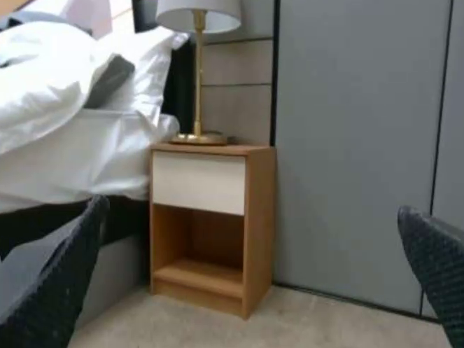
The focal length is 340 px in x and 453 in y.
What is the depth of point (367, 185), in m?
1.18
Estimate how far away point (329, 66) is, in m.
1.19
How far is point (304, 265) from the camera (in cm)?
132.2
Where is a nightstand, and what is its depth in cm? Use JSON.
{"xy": [212, 192], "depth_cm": 110.8}
